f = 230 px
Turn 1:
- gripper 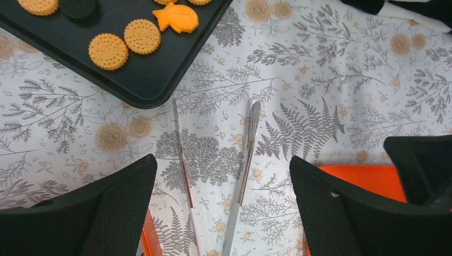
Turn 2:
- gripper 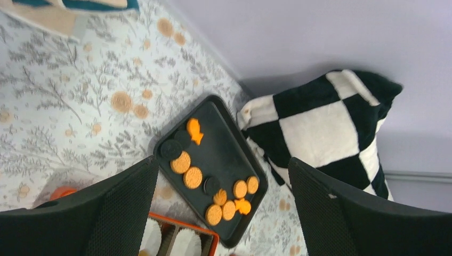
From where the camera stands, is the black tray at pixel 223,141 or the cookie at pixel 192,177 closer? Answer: The cookie, I think.
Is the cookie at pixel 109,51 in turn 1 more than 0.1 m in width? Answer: no
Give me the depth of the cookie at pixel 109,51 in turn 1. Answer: It's about 0.302 m away.
